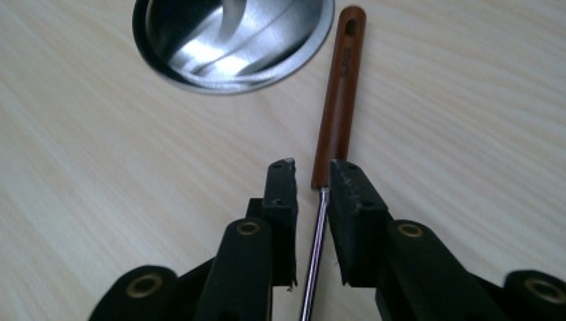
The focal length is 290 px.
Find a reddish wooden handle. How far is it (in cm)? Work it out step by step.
Location: (333, 135)
Endpoints: (326, 96), (354, 100)
Apparent span = √((354 − 326)² + (100 − 96)²) = 28 px
Actual span ≈ 1.6 cm
Depth = focal length × actual span / apparent span = 290 × 1.6 / 28 = 16.6 cm
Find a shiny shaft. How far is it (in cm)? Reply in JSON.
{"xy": [319, 245], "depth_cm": 15.2}
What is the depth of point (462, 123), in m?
0.17
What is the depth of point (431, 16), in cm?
19.5
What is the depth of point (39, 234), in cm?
17.0
